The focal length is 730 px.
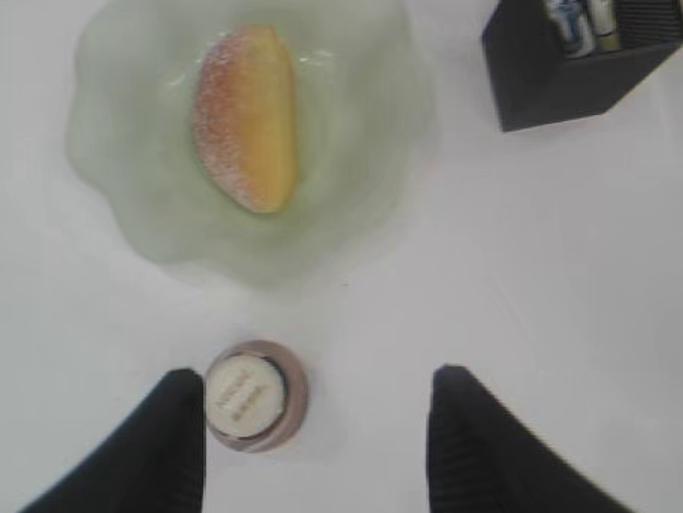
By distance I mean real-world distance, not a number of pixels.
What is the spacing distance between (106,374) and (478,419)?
15.50 inches

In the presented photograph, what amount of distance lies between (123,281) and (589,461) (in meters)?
0.307

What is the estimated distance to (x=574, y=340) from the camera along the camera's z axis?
1.549 feet

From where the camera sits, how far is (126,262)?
1.534 ft

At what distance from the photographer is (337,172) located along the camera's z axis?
1.561 feet

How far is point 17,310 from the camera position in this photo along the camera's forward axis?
18.08 inches

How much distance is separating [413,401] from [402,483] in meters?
0.048

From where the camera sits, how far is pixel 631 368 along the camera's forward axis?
0.471 m

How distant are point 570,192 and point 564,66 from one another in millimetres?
117

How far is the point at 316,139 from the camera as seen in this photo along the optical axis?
484mm

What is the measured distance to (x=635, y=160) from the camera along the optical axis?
496 mm

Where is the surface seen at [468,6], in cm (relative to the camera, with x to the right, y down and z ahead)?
(8.8, -17.3, 51.2)

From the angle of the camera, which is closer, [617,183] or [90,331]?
[90,331]

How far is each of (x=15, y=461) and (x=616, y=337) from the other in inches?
14.81

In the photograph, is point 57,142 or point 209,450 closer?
point 209,450

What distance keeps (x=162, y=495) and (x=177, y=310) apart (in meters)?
0.381

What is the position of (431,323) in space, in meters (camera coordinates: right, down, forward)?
(0.056, 0.042, 0.470)

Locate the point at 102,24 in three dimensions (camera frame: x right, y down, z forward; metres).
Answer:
(-0.146, -0.141, 0.438)

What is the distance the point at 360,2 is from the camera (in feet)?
1.513

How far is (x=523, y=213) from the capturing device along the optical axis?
0.486 meters

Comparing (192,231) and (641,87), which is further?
(641,87)
